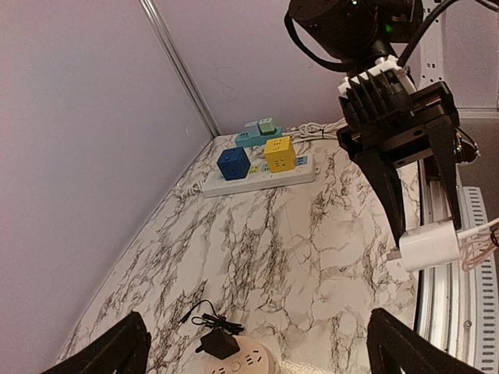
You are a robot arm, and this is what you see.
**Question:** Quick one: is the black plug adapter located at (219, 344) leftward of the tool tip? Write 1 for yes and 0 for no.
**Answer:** 1

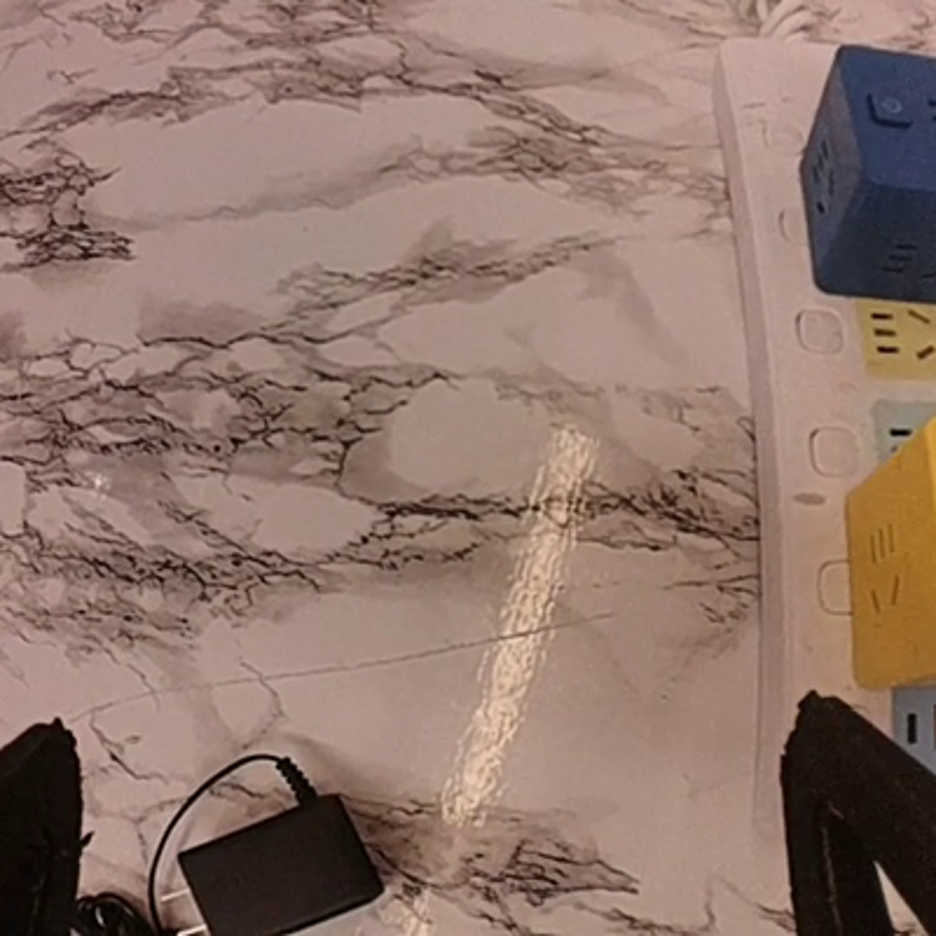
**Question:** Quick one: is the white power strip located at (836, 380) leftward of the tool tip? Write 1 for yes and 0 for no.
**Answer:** 0

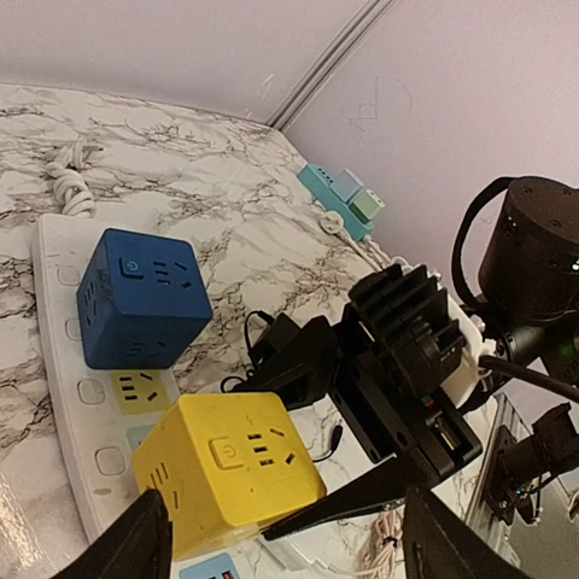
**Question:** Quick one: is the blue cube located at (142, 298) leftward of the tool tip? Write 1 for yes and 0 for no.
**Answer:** 1

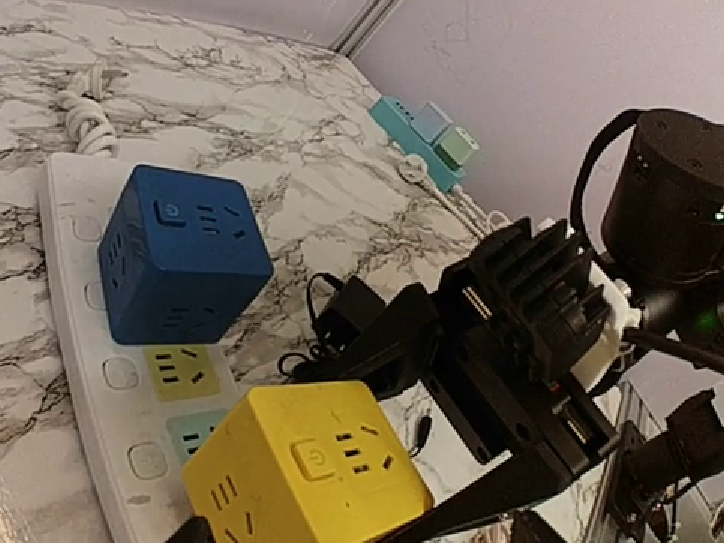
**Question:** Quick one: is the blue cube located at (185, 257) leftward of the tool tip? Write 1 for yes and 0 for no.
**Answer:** 1

